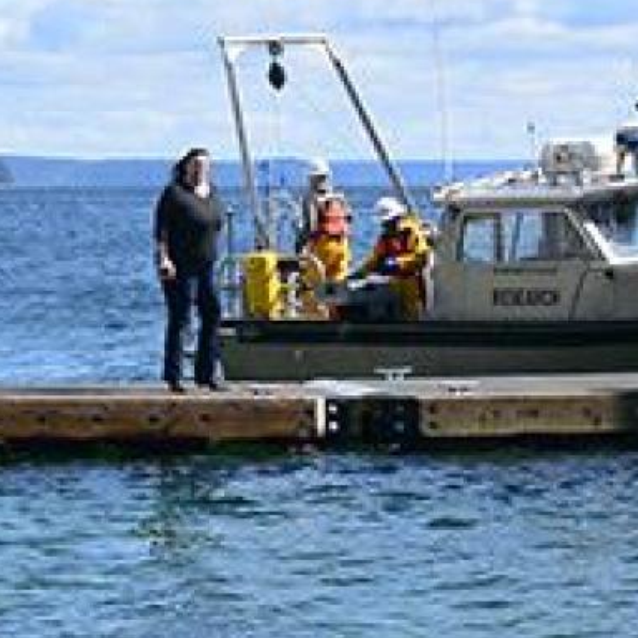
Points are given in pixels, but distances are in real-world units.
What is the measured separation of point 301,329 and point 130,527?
763 cm

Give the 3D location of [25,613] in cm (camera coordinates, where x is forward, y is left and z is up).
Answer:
(1685, 179, -180)

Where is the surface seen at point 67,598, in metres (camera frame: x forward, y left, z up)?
(17.38, 1.58, -1.76)

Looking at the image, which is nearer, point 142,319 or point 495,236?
point 495,236

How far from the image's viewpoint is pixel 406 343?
27.4 meters

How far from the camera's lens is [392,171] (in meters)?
29.7

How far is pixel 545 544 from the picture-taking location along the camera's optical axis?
63.3ft

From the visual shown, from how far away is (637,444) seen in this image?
23.6 m

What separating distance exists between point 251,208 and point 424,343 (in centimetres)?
310

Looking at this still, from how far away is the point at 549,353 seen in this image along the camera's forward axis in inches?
1054

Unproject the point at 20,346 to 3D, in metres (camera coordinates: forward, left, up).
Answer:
(48.21, 5.20, -0.48)

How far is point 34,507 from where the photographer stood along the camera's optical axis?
69.7 feet

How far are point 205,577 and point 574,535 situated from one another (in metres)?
2.94

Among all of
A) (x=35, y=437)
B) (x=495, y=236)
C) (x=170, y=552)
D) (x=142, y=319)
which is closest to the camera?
(x=170, y=552)

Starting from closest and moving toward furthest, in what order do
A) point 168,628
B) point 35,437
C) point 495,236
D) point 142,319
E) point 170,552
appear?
point 168,628 < point 170,552 < point 35,437 < point 495,236 < point 142,319

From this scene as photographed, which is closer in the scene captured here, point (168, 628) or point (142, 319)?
point (168, 628)

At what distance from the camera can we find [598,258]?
26955 millimetres

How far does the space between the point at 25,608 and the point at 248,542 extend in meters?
2.79

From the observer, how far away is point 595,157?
91.2ft

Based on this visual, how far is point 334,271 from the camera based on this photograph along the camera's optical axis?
28546mm

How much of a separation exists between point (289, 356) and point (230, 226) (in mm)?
1427

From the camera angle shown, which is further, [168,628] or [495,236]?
[495,236]

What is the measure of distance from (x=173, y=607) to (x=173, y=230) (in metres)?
5.86
